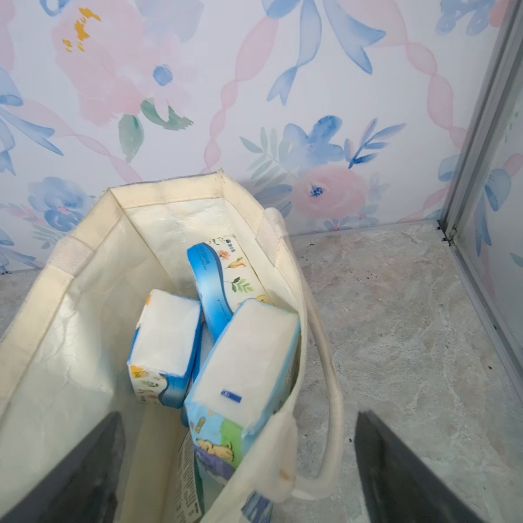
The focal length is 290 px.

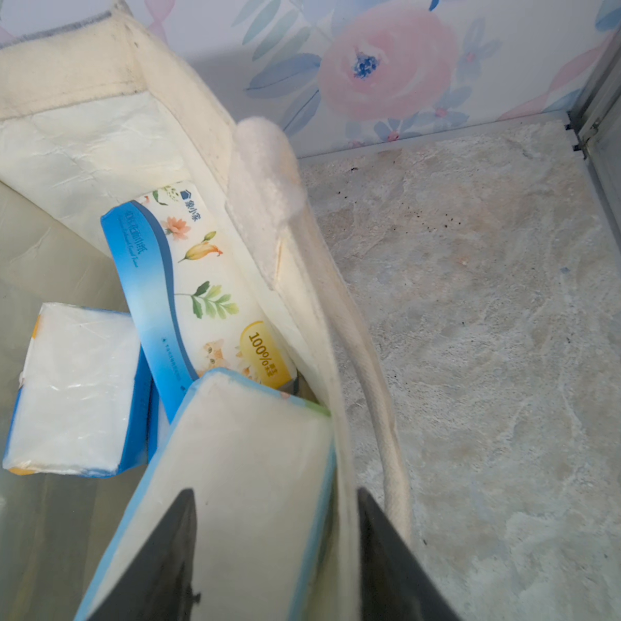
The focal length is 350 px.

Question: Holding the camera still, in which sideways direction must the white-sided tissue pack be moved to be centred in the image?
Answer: Right

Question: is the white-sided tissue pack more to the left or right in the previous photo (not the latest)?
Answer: Left

